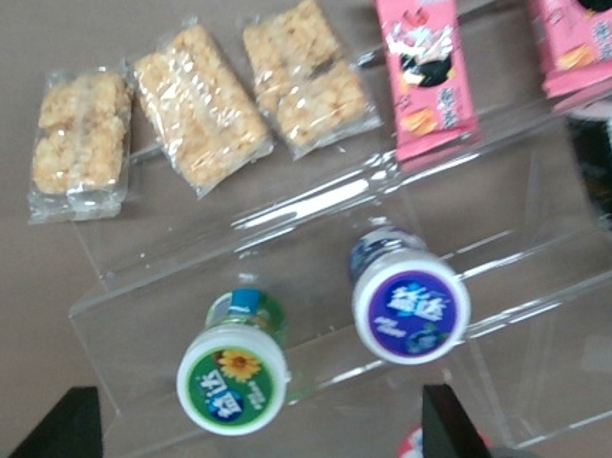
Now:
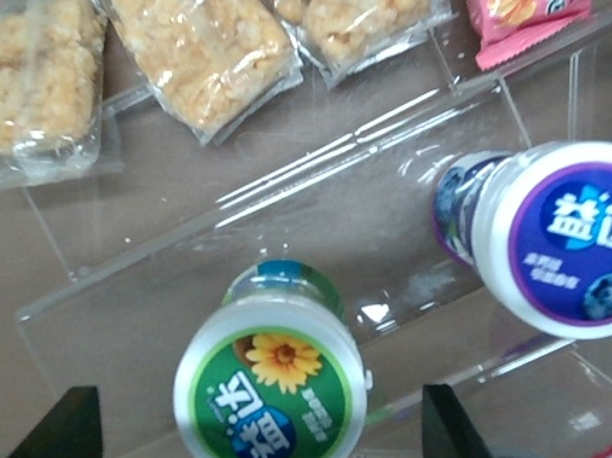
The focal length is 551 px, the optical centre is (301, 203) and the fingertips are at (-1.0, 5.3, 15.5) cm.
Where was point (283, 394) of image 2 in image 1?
[238, 383]
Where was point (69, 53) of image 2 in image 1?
[107, 124]
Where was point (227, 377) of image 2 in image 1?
[207, 372]
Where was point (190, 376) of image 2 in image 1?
[186, 370]
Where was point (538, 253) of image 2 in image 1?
[383, 317]
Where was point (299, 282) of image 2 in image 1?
[256, 311]
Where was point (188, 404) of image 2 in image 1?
[184, 385]
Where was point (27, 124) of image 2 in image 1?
[77, 177]
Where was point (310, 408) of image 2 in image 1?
[253, 391]
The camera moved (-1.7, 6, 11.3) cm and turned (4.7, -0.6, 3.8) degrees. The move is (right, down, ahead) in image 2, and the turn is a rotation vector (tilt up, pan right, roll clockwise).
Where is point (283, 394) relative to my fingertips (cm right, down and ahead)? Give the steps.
Same point in image 1: (238, 383)
Lens distortion: small
Without the rotation = (238, 383) rotated by (-4.7, 0.6, -3.8) degrees = (256, 438)
Parallax in y = 438 − 394 = 44 px
Pixels from centre = 438 − 203 = 235 px
Depth = (focal length × move down − pixels from centre × move ahead) / parallax = (551 × 6 − 235 × 11.3) / 44 = (3306 − 2655.5) / 44 = 650.5 / 44 = 14.8 cm
Right of the camera = (x − centre x) × depth / focal length = (283 − 301) × 14.8 / 551 = -0.5 cm
Down from the camera = (y − centre y) × depth / focal length = (394 − 203) × 14.8 / 551 = 5.1 cm
From the fingertips = (right, down, depth) − fingertips = (-0.5, 5.1, 14.8) − (-1.0, 5.3, 15.5) = (0.5, -0.2, -0.7) cm
Is that point where the fingertips would close? yes
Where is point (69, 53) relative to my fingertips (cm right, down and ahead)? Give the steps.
Same point in image 1: (107, 124)
Lens distortion: small
Without the rotation = (107, 124) rotated by (-4.7, 0.6, -3.8) degrees = (112, 183)
Parallax in y = 183 − 53 = 130 px
Pixels from centre = 183 − 203 = -20 px
Depth = (focal length × move down − pixels from centre × move ahead) / parallax = (551 × 6 − (-20) × 11.3) / 130 = (3306 − (-226)) / 130 = 3532 / 130 = 27.2 cm
Right of the camera ≈ -11.6 cm
Down from the camera ≈ -7.5 cm
From the fingertips = (right, down, depth) − fingertips = (-11.6, -7.5, 27.2) − (-1.0, 5.3, 15.5) = (-10.6, -12.8, 11.7) cm
Is that point where the fingertips would close? no
